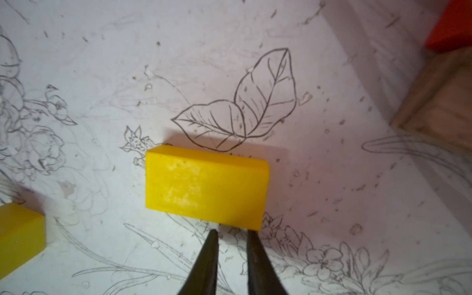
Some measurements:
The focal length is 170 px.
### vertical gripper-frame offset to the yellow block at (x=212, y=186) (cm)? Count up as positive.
+3.6

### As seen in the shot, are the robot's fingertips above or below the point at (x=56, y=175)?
below

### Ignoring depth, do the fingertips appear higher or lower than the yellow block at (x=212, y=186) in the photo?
lower

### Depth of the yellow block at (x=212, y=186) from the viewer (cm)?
7.9

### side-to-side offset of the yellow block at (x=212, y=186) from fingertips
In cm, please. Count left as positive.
+1.0

